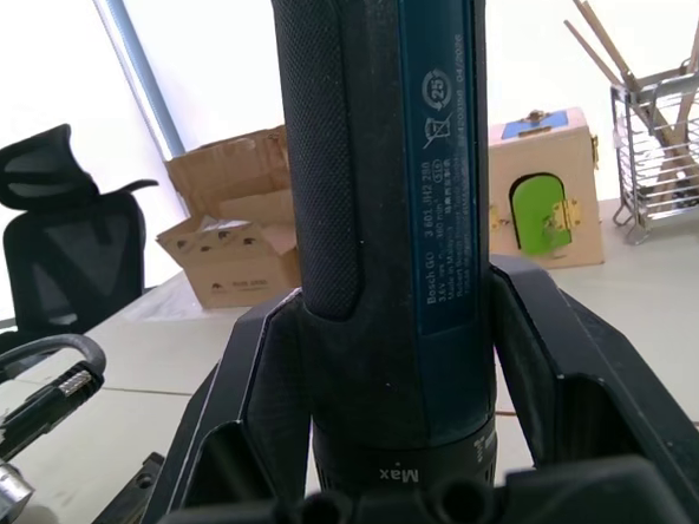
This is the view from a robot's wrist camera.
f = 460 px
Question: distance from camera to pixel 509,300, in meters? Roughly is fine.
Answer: 0.08

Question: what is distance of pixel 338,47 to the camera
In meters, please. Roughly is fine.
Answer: 0.07

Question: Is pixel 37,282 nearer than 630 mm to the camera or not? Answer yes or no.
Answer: no

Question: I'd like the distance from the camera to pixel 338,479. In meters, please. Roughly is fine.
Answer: 0.09

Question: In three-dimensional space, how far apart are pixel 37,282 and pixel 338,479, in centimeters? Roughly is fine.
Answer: 123

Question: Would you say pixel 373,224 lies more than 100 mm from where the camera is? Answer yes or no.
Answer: no

